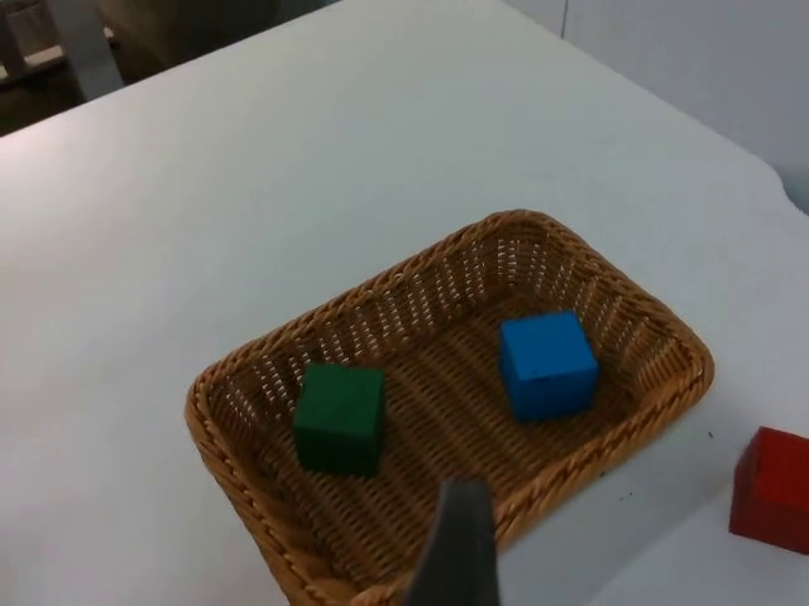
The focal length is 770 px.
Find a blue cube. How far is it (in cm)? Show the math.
Position in the image: (549, 366)
Opposite edges: (540, 316), (556, 415)
Size in pixels = √((556 - 540)² + (415 - 316)²) = 100 px
Physical size ≈ 6.7 cm
Distance = focal length · physical size / size in pixels = 770 · 6.7 / 100 = 51.6 cm
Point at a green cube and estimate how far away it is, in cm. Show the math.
Position in the image: (341, 403)
Opposite edges: (332, 472), (344, 366)
Size in pixels = √((344 - 332)² + (472 - 366)²) = 107 px
Physical size ≈ 6.8 cm
Distance = focal length · physical size / size in pixels = 770 · 6.8 / 107 = 48.9 cm
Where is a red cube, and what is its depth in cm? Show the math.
Position in the image: (771, 479)
Opposite edges: (768, 543), (779, 430)
Size in pixels = √((779 - 768)² + (543 - 430)²) = 114 px
Physical size ≈ 6.9 cm
Distance = focal length · physical size / size in pixels = 770 · 6.9 / 114 = 46.6 cm
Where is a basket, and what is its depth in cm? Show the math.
Position in the image: (338, 539)
Opposite edges: (240, 516), (652, 297)
Size in pixels = √((652 - 240)² + (516 - 297)²) = 467 px
Physical size ≈ 29.5 cm
Distance = focal length · physical size / size in pixels = 770 · 29.5 / 467 = 48.6 cm
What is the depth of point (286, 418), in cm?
52.0
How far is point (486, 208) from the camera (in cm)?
66.1
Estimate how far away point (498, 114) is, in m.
0.741
